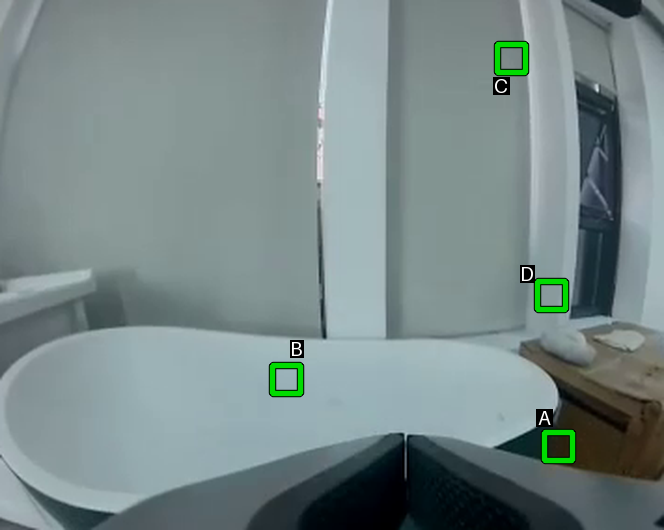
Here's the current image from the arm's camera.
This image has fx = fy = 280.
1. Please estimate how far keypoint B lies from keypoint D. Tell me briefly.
About 1210 millimetres apart.
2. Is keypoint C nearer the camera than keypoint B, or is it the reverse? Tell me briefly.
That would be keypoint B.
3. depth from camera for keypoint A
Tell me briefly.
The camera is 536 millimetres from keypoint A.
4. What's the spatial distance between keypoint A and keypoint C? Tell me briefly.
Somewhere around 1724 millimetres.
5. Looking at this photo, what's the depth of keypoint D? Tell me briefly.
It's about 1060 millimetres away.
